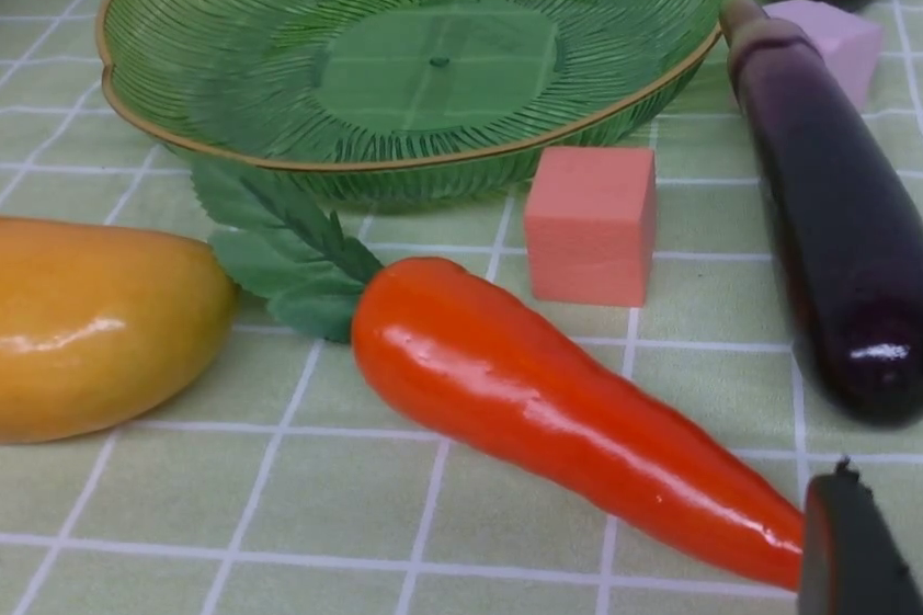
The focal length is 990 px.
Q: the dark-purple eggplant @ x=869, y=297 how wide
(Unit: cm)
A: 4 cm
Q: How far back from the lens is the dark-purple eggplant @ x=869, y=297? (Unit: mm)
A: 247 mm
